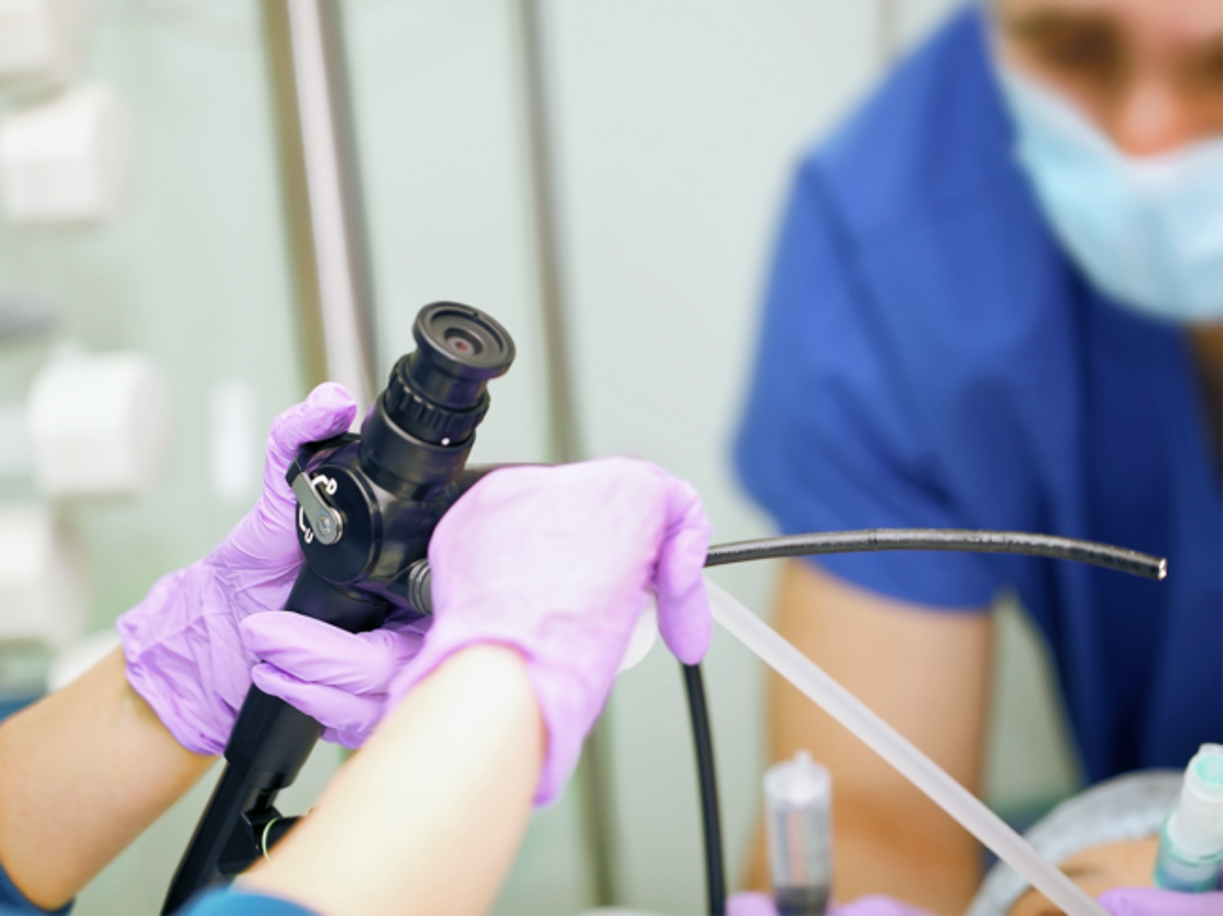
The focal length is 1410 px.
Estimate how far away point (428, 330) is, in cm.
40.3
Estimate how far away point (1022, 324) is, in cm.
73.9
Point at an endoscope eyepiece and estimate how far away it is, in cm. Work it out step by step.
Pixel: (435, 399)
Opposite edges: (390, 489), (478, 311)
Size in the image = sqrt((478 - 390)^2 + (489 - 311)^2) = 199 px
Physical size: about 5.8 cm
Distance = focal length * physical size / size in the image = 1410 * 5.8 / 199 = 41.1 cm
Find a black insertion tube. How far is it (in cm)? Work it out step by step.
Pixel: (943, 544)
Opposite edges: (710, 548), (1165, 563)
Size in the image = sqrt((1165 - 710)^2 + (563 - 548)^2) = 455 px
Physical size: about 14.3 cm
Distance = focal length * physical size / size in the image = 1410 * 14.3 / 455 = 44.3 cm
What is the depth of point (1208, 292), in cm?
66.9
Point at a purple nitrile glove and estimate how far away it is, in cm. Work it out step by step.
Pixel: (226, 595)
Opposite edges: (162, 723), (332, 384)
Size in the image = sqrt((332 - 162)^2 + (723 - 384)^2) = 379 px
Physical size: about 13.6 cm
Distance = focal length * physical size / size in the image = 1410 * 13.6 / 379 = 50.6 cm
